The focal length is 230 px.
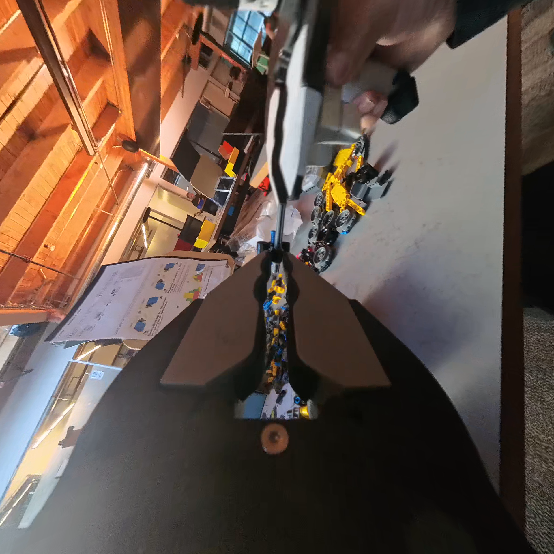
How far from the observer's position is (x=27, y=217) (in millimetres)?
4197

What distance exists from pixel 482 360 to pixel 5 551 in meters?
6.871

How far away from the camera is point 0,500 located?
4280mm

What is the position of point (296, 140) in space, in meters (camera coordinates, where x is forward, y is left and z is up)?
(0.152, -0.013, 0.089)

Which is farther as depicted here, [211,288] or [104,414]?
[211,288]

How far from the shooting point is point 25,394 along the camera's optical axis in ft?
15.873

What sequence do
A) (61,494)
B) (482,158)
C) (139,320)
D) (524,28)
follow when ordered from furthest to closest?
(524,28) > (139,320) > (482,158) > (61,494)

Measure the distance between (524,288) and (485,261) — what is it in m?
0.141

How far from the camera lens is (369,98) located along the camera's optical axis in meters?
0.187

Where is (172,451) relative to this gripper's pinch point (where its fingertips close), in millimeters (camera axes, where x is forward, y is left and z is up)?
(-104, 21, -51)

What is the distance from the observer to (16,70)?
260.2cm

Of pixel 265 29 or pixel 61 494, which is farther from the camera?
pixel 265 29

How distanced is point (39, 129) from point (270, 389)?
5541mm

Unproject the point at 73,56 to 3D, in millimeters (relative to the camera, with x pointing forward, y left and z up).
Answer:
(3702, 3247, 3509)

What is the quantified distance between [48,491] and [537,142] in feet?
25.804

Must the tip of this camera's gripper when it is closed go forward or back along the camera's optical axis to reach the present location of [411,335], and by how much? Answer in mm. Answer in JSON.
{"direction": "forward", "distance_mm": 60}

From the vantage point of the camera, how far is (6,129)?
3107mm

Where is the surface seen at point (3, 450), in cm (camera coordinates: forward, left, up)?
(447.3, 527.3, -334.6)

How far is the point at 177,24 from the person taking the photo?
16.381 feet

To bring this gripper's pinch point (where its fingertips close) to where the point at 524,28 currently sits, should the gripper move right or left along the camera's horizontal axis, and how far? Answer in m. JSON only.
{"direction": "right", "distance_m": 1.048}

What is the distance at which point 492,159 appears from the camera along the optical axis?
207 millimetres

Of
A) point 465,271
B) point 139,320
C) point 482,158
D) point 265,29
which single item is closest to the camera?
point 465,271

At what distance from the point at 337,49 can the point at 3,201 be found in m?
5.247

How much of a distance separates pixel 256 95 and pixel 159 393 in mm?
3171

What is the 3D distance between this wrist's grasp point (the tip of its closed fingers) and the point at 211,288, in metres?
0.557

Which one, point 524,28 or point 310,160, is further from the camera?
point 524,28

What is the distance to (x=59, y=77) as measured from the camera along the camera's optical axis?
300.2 centimetres
